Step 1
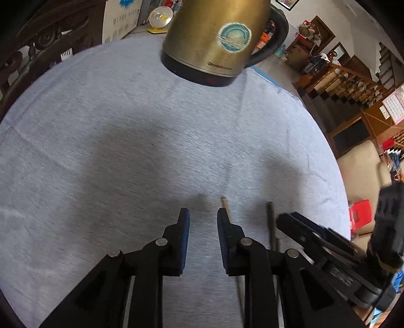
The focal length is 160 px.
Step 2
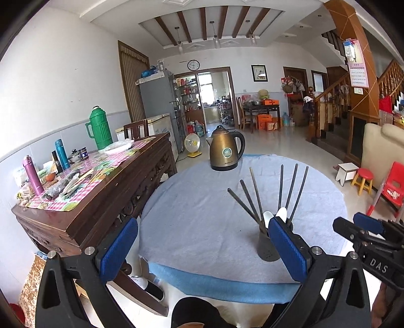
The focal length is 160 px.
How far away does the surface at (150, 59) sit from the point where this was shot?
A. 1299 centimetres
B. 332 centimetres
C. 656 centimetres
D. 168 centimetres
B
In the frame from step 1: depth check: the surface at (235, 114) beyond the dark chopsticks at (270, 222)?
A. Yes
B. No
A
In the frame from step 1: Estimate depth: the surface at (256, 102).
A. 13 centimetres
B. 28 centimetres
B
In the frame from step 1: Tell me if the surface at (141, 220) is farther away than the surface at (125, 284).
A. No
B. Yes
B
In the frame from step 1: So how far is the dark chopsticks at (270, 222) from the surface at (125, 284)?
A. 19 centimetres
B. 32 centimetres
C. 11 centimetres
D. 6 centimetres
A
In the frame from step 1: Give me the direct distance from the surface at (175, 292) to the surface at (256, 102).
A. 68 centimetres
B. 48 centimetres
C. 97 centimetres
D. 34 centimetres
D
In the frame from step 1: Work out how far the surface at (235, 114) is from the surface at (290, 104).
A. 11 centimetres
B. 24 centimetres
B
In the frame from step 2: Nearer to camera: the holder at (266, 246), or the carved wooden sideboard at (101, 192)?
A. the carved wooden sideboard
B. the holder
B
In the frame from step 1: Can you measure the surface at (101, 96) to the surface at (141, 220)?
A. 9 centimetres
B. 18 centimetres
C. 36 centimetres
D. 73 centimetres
B
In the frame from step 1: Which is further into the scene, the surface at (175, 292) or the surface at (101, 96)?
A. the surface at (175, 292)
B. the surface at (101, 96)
B
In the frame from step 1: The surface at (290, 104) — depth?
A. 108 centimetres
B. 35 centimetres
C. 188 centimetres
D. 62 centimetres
B
